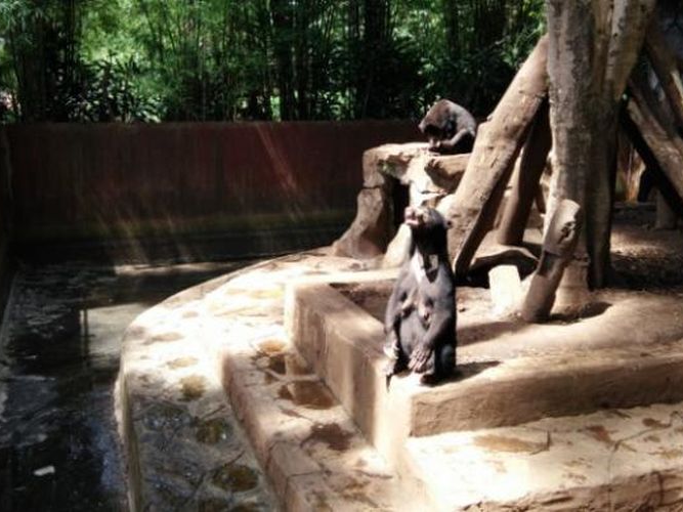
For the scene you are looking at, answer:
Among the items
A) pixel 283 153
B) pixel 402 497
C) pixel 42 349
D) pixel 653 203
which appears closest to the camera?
pixel 402 497

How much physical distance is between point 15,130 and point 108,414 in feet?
15.6

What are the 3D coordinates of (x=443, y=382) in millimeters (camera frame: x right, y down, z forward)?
(391, 483, 2982)

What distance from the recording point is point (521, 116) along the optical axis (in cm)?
435

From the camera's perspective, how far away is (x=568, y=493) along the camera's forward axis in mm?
2592

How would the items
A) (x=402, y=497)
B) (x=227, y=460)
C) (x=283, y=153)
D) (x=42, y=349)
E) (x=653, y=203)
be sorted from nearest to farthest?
(x=402, y=497) < (x=227, y=460) < (x=42, y=349) < (x=653, y=203) < (x=283, y=153)

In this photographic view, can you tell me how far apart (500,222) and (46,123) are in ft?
18.0

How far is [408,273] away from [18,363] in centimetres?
367

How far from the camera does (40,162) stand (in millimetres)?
8505

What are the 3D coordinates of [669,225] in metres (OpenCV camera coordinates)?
(2.49, -0.23, 5.96)

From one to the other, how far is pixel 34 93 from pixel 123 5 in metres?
1.50

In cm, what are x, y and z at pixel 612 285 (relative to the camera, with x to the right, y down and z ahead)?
(152, 16, 439)

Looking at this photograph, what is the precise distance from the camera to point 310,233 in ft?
32.0

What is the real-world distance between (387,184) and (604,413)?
4115 mm

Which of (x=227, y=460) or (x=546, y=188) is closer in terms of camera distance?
(x=227, y=460)

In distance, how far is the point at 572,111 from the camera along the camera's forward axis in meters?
3.98

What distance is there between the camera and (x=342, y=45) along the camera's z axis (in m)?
10.0

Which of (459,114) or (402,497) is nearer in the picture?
(402,497)

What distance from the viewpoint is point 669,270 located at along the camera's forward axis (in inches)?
188

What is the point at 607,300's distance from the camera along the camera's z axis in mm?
4135

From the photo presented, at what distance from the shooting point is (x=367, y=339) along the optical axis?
138 inches

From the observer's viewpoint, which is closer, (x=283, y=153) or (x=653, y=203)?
(x=653, y=203)

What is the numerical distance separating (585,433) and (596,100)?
72.1 inches
